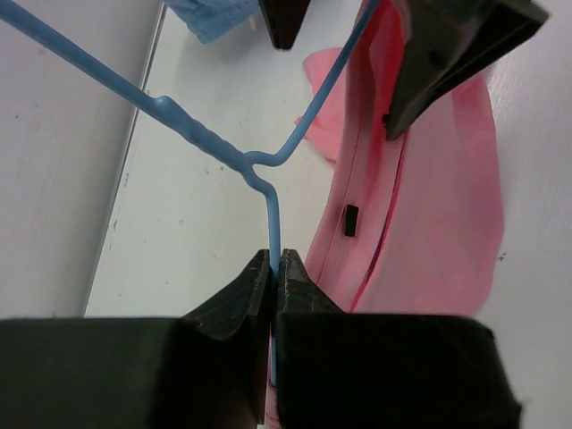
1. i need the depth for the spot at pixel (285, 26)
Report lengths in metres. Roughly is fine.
0.20 metres
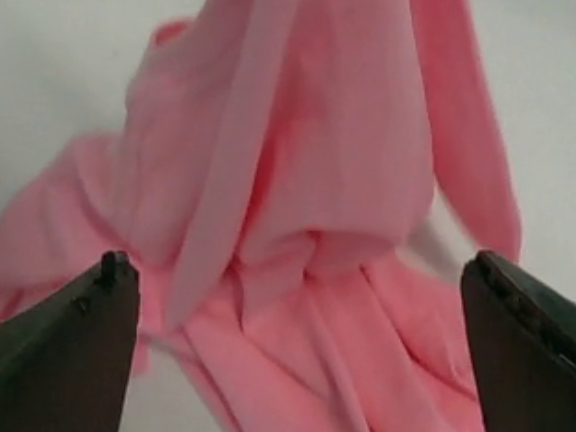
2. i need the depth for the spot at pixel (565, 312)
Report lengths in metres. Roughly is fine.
0.11 metres
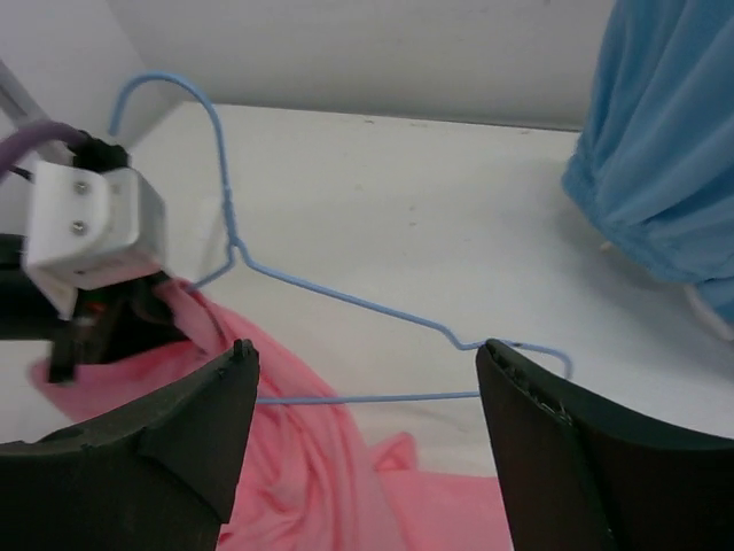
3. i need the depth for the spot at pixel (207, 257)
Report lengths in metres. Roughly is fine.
0.56 metres
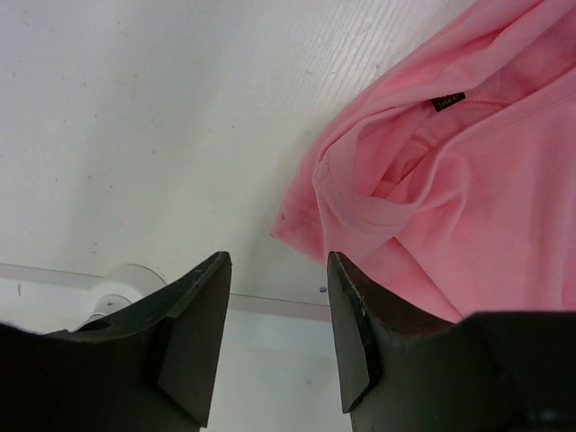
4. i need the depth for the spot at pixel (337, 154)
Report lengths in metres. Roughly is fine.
0.17 metres
